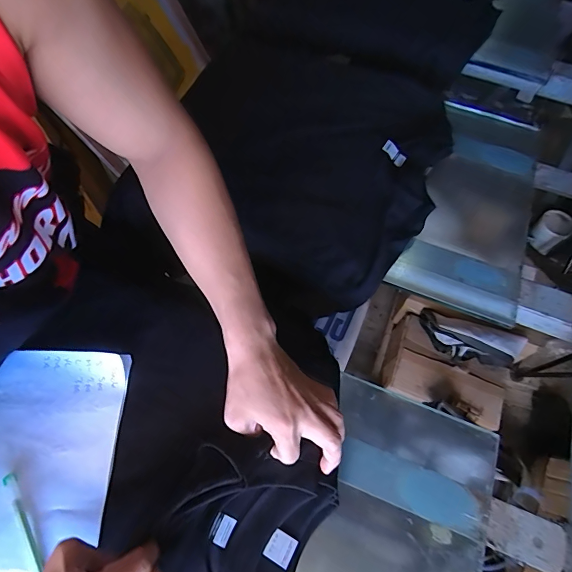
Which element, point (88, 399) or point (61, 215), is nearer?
point (61, 215)

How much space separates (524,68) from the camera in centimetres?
76.3

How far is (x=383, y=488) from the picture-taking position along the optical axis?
1.422ft

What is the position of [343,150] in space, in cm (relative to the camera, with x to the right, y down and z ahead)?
(9.6, -22.3, 63.5)

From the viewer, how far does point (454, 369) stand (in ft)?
3.582

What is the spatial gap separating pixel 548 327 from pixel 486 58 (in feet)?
1.765

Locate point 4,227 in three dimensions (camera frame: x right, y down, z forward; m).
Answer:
(-0.205, -0.043, 0.281)

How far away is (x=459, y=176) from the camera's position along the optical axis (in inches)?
28.57

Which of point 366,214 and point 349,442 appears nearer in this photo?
point 349,442

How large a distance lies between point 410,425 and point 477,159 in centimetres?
49.4

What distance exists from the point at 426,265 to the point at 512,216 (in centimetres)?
62.4

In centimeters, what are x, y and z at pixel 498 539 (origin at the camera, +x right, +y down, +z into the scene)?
(23.2, 27.7, 42.1)

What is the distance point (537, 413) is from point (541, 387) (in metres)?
0.092

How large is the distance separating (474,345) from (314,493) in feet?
2.689

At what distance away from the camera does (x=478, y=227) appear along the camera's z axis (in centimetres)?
108.8

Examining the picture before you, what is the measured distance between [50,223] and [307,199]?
13.68 inches

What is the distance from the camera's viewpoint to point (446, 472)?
1.456ft

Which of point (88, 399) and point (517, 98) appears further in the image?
point (517, 98)

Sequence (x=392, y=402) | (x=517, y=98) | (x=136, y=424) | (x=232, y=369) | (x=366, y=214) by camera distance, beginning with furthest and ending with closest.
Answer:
(x=517, y=98) > (x=366, y=214) > (x=392, y=402) > (x=136, y=424) > (x=232, y=369)

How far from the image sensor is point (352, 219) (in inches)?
22.02

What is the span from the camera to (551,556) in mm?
416

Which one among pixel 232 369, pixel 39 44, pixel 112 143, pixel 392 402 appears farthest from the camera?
pixel 392 402

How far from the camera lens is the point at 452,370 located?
1.092m
